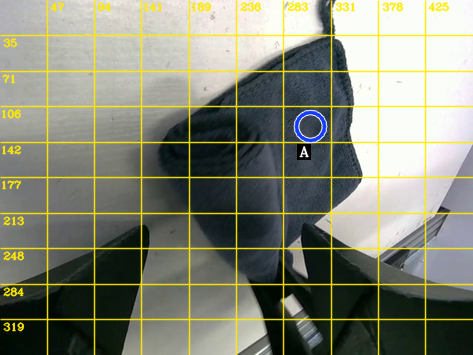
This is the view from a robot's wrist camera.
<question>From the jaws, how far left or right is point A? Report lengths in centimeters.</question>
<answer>Right: 5.3 centimetres.</answer>
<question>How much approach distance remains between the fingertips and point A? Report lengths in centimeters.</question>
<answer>Around 6.7 centimetres.</answer>
